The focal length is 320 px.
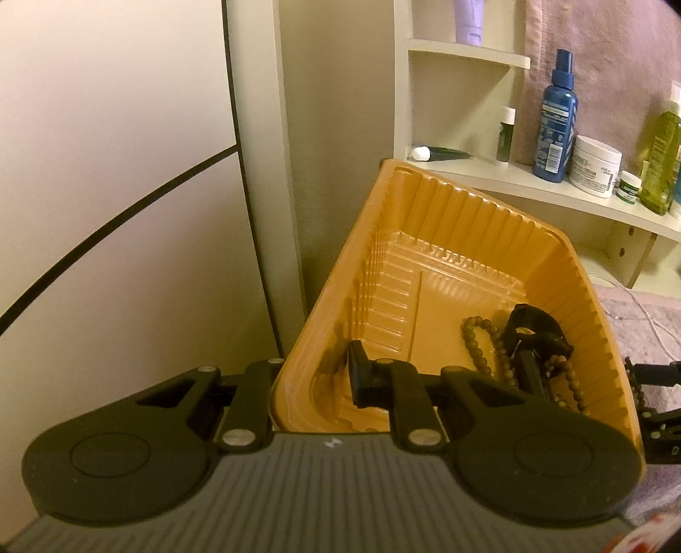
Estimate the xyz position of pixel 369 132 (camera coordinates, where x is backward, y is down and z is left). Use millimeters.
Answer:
(-393, -182, -51)

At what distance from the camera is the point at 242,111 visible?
36.8 cm

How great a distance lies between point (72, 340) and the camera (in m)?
0.198

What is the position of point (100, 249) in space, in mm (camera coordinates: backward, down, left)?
(-223, -17, 201)

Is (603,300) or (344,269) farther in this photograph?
(603,300)

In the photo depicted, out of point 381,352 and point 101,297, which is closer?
point 381,352

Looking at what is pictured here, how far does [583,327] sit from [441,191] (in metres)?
0.182

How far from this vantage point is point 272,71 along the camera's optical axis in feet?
1.083

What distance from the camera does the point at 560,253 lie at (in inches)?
10.37

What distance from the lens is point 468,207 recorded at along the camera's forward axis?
0.946 feet

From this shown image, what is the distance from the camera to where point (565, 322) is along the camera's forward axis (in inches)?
8.57

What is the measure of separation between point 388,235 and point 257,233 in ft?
0.841

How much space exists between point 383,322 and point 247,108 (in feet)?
1.050

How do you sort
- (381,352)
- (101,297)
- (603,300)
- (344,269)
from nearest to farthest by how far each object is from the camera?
(344,269), (381,352), (101,297), (603,300)

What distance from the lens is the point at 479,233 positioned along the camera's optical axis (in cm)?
29.6

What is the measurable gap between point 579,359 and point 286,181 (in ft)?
1.306

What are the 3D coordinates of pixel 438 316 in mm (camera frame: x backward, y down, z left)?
(-240, 38, -84)

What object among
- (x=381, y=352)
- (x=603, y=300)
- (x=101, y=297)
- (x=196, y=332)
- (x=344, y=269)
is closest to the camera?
(x=344, y=269)

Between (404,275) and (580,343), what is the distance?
165 millimetres

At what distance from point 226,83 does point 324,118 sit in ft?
0.457

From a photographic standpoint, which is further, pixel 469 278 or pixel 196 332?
pixel 196 332

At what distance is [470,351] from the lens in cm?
21.6

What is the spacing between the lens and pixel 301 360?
104mm
